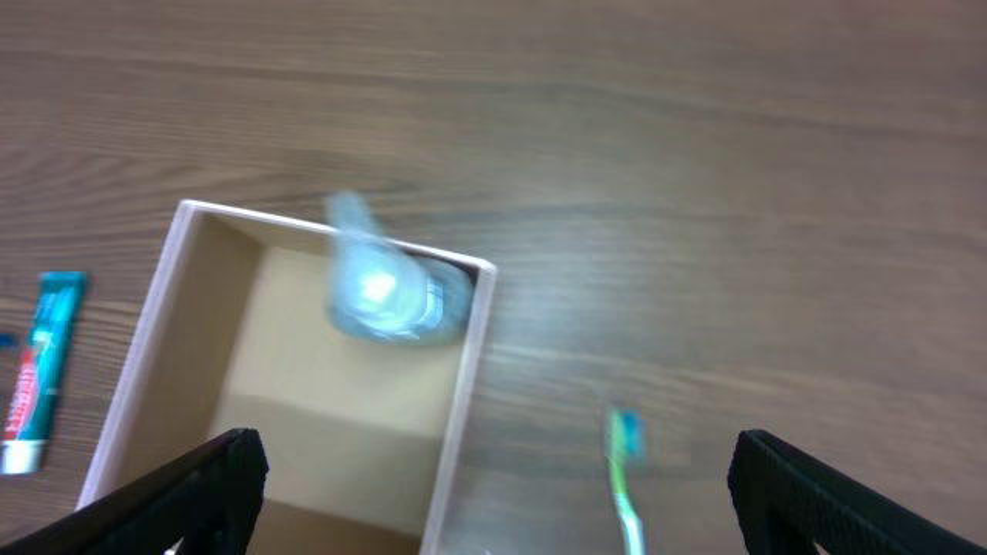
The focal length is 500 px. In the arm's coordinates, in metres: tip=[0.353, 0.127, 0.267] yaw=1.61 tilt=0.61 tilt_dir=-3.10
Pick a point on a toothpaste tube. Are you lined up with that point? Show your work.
Toothpaste tube: at (64, 284)
Going straight down, the gripper lands at: (491, 390)
Error right in the image ≈ -0.330 m
Error up in the image ≈ 0.078 m
Image right, in the arm's axes = (cos(yaw), sin(yaw)) = (cos(1.61), sin(1.61)) = (-0.039, 0.999)
Image up, in the arm's axes = (-sin(yaw), cos(yaw)) = (-0.999, -0.039)
Move = error right × image right + error up × image up = -0.330 × (-0.039, 0.999) + 0.078 × (-0.999, -0.039) = (-0.065, -0.333) m
Goal = tip + move = (0.353, 0.127) + (-0.065, -0.333) = (0.288, -0.206) m
Distance to move = √((-0.065)² + (-0.333)²) = 0.339 m
Lined up (within 0.02 m)? 0.339 ≥ 0.02, so no
